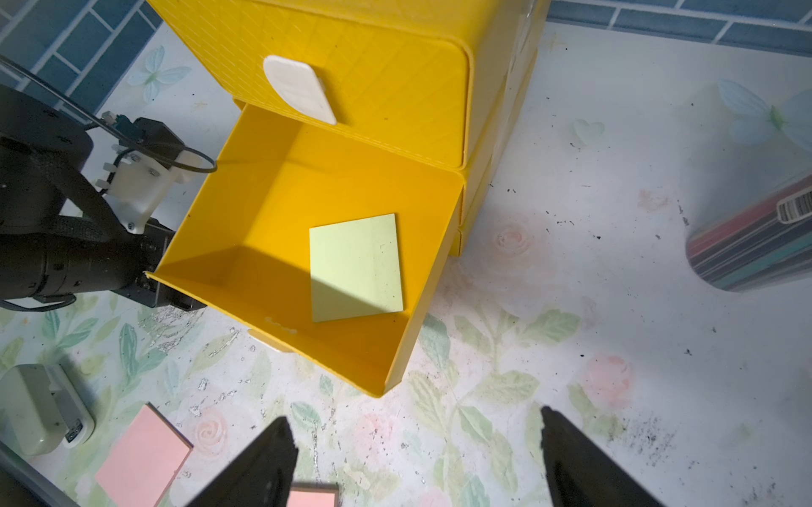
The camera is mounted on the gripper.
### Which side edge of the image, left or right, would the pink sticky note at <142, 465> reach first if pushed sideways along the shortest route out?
Left.

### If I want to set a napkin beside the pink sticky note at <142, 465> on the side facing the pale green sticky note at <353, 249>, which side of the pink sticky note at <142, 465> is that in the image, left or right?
Right.

